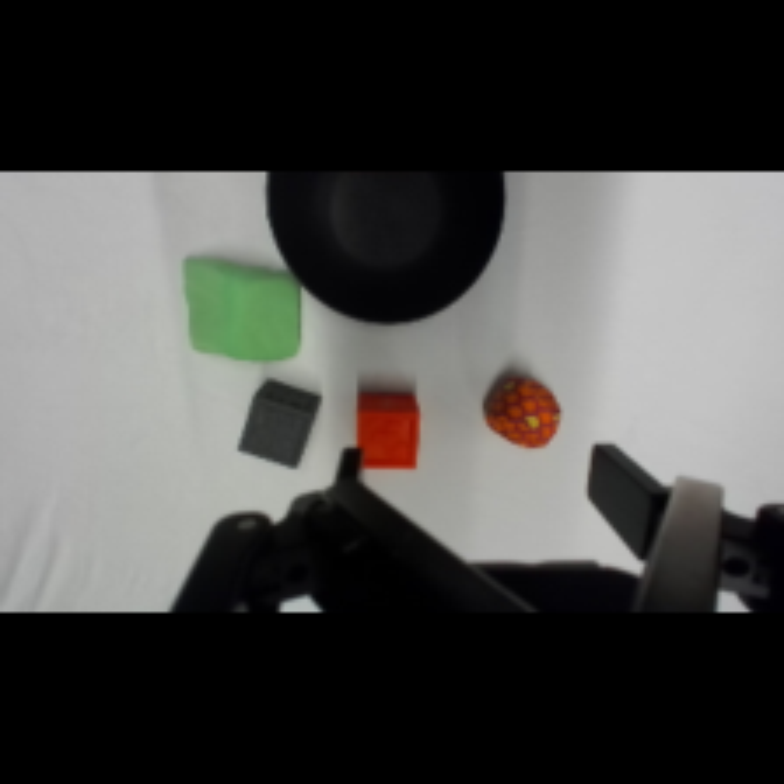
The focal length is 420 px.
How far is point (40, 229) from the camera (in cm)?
36.3
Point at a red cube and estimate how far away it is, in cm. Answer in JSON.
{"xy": [390, 428], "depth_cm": 38.0}
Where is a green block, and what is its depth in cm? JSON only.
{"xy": [243, 306], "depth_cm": 34.7}
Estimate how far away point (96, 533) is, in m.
0.455
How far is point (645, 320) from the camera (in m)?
0.407
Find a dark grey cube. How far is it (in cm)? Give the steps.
Pixel: (281, 421)
Opposite edges: (267, 460), (291, 387)
Size in the image = √((291 - 267)² + (460 - 387)²) = 77 px
Real size ≈ 7.0 cm
Depth = focal length × real size / size in the image = 420 × 7.0 / 77 = 38.2 cm
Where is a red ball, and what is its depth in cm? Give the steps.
Pixel: (523, 407)
Opposite edges: (507, 435), (537, 384)
Size in the image = √((537 - 507)² + (435 - 384)²) = 59 px
Real size ≈ 5.3 cm
Depth = focal length × real size / size in the image = 420 × 5.3 / 59 = 37.7 cm
